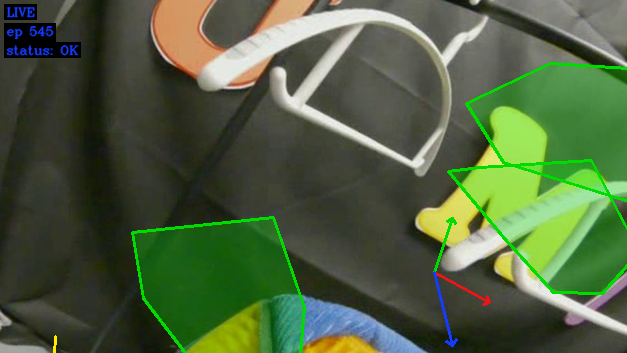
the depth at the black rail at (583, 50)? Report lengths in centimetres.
18.9 centimeters
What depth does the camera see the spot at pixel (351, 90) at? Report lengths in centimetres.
53.7 centimeters
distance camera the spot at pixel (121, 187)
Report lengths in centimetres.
61.6 centimeters
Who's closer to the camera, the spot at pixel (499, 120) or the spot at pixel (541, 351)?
The spot at pixel (499, 120)
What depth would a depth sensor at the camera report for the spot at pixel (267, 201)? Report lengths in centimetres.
58.3 centimeters
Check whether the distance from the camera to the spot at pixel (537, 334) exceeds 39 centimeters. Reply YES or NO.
YES
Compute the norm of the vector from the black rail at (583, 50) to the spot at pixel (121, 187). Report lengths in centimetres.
71.6 centimeters
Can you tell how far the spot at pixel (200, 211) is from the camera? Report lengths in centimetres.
60.0 centimeters
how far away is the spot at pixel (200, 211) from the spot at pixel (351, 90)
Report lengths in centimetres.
34.3 centimeters
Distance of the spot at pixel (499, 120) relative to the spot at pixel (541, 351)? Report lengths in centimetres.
61.3 centimeters
